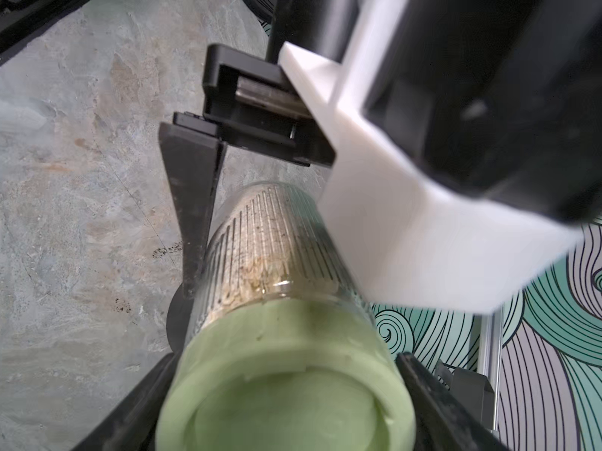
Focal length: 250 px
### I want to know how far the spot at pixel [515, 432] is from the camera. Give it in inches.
About 16.8 in.

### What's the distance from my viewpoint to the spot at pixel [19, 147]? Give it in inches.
About 11.1 in.

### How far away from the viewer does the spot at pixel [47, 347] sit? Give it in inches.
About 12.1 in.

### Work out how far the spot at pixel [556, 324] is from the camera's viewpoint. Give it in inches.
About 18.7 in.

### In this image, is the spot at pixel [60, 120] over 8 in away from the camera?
Yes.

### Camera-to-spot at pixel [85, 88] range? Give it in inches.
About 12.9 in.

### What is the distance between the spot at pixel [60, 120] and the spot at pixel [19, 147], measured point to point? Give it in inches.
About 2.2 in.

